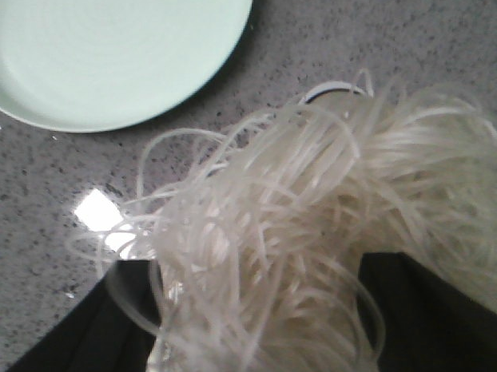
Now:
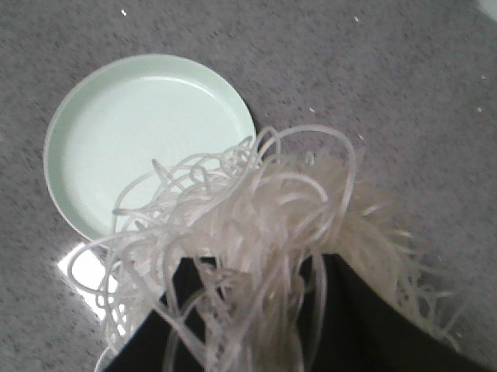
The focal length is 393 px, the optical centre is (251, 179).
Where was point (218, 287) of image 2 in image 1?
moved
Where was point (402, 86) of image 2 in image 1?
out of view
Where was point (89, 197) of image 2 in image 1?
[9, 59]
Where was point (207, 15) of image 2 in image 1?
out of view
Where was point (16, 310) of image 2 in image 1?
out of view
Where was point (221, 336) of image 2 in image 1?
moved
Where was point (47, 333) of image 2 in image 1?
out of view
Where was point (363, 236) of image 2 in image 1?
moved
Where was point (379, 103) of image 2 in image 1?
out of view
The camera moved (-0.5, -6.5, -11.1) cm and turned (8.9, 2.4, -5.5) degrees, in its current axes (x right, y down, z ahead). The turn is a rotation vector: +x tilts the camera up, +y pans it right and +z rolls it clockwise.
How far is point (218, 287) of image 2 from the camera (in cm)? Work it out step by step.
Match in image 1: it moved, so can't triangulate
Estimated depth ≈ 9.8 cm
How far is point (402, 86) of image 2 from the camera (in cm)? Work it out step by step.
Match in image 1: out of view, so can't triangulate
Estimated depth ≈ 39.4 cm
